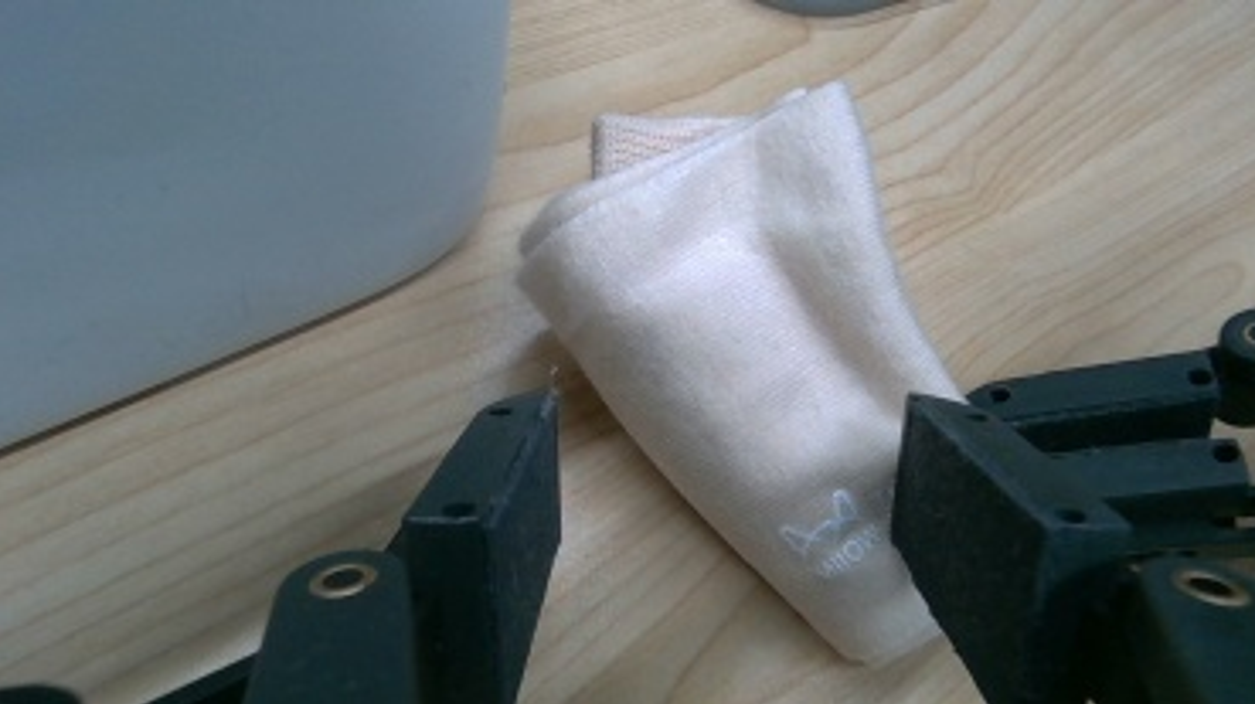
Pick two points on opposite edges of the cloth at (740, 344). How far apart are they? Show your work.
Actual span ≈ 8.9 cm
Opposite edges: (660, 122), (855, 658)
Span in pixels = √((855 - 660)² + (658 - 122)²) = 570 px
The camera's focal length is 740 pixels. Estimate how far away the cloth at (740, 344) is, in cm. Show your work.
Distance = focal length × actual span / span in pixels = 740 × 8.9 / 570 = 11.6 cm
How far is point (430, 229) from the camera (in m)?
0.127
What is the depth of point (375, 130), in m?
0.099
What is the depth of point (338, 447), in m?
0.121
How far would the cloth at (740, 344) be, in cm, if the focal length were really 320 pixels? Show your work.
Distance = focal length × actual span / span in pixels = 320 × 8.9 / 570 = 5.0 cm
